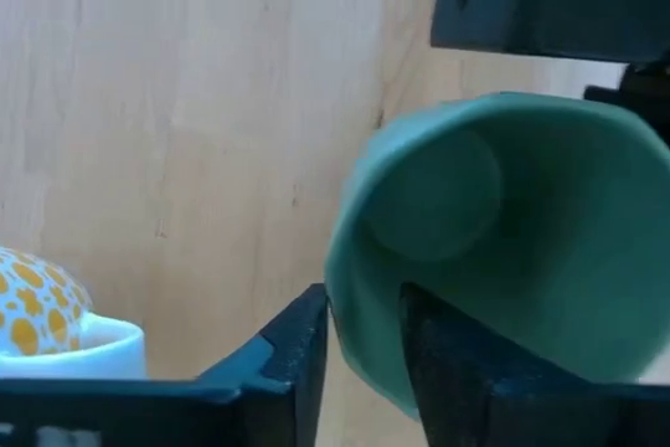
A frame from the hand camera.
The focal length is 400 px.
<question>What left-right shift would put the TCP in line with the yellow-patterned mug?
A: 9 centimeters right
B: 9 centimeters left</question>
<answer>B</answer>
